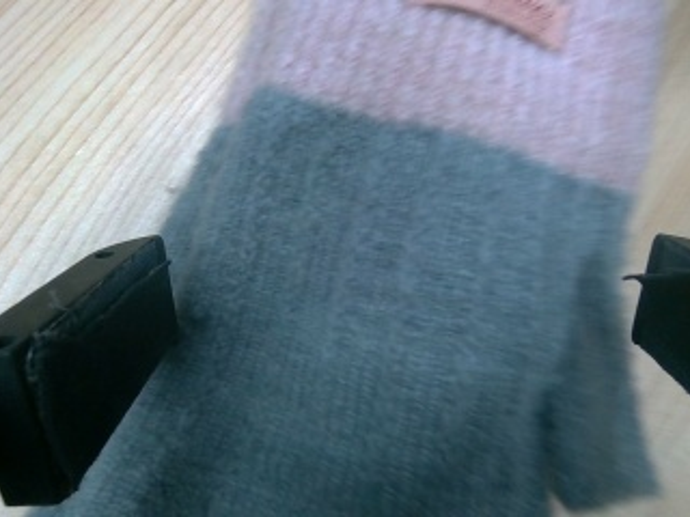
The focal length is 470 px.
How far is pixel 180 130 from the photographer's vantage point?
126mm

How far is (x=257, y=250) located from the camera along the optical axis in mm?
99

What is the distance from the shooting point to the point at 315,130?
0.106 metres

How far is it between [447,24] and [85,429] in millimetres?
115

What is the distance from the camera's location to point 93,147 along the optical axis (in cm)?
12.5

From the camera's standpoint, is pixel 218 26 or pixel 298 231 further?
pixel 218 26

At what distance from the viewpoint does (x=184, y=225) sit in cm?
10.8

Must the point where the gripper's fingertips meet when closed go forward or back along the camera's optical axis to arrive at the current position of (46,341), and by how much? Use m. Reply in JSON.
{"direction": "back", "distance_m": 0.048}

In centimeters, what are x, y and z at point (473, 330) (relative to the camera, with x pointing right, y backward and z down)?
(2.7, -9.6, 1.5)

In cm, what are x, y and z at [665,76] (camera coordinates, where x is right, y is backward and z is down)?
(9.3, -13.0, -5.3)

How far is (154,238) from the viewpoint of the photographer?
0.282 feet

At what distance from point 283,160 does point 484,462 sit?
0.075 metres

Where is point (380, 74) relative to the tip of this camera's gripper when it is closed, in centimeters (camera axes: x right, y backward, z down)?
(-0.2, -0.4, -3.9)

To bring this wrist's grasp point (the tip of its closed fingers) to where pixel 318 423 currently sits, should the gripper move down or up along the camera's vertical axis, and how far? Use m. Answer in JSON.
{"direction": "down", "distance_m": 0.037}

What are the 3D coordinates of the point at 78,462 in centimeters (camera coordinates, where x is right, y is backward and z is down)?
(-3.6, -6.5, 2.8)

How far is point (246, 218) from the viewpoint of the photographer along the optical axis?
3.98 inches

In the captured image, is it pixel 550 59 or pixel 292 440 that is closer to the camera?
pixel 292 440

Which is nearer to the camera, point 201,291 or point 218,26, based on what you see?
point 201,291

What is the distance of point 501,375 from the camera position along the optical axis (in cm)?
9.4

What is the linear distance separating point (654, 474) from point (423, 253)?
3.10 inches

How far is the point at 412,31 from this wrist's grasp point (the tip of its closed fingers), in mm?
53

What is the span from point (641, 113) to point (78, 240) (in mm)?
155

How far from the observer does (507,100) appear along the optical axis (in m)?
0.112

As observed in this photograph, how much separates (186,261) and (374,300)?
4.1cm

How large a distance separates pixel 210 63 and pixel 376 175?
0.062m
